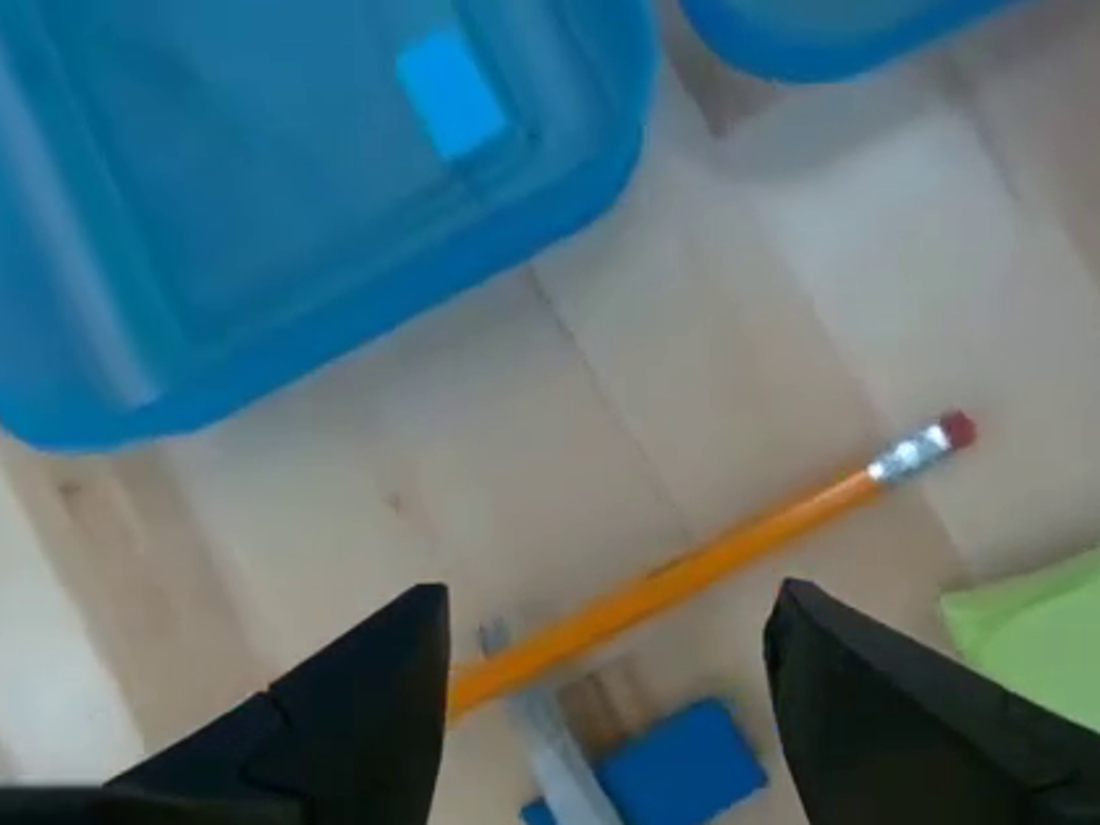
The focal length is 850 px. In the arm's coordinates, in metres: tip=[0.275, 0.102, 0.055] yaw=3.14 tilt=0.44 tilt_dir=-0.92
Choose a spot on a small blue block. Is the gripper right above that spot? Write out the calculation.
Small blue block: at (658, 781)
Going straight down, the gripper lands at: (665, 566)
Offset right in the picture: about -0.001 m
Offset up in the picture: about -0.042 m
Picture right, in the arm's axes = (cos(yaw), sin(yaw)) = (cos(3.14), sin(3.14)) = (-1.000, 0.002)
Picture up, in the arm's axes = (-sin(yaw), cos(yaw)) = (-0.002, -1.000)
Move = offset right * picture right + offset up * picture up = -0.001 * (-1.000, 0.002) + (-0.042) * (-0.002, -1.000) = (0.001, 0.042) m
New position = tip + move = (0.275, 0.102) + (0.001, 0.042) = (0.276, 0.144) m
Distance to move = sqrt(0.001^2 + 0.042^2) = 0.042 m
Lined up (within 0.02 m)? 0.042 >= 0.02, so no
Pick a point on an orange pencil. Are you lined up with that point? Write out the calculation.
Orange pencil: at (703, 569)
Going straight down, the gripper lands at: (665, 566)
Offset right in the picture: about 0.007 m
Offset up in the picture: about -0.001 m
Picture right, in the arm's axes = (cos(yaw), sin(yaw)) = (cos(3.14), sin(3.14)) = (-1.000, 0.002)
Picture up, in the arm's axes = (-sin(yaw), cos(yaw)) = (-0.002, -1.000)
Move = offset right * picture right + offset up * picture up = 0.007 * (-1.000, 0.002) + (-0.001) * (-0.002, -1.000) = (-0.007, 0.001) m
New position = tip + move = (0.275, 0.102) + (-0.007, 0.001) = (0.268, 0.103) m
Distance to move = sqrt((-0.007)^2 + 0.001^2) = 0.007 m
Lined up (within 0.02 m)? 0.007 < 0.02, so yes
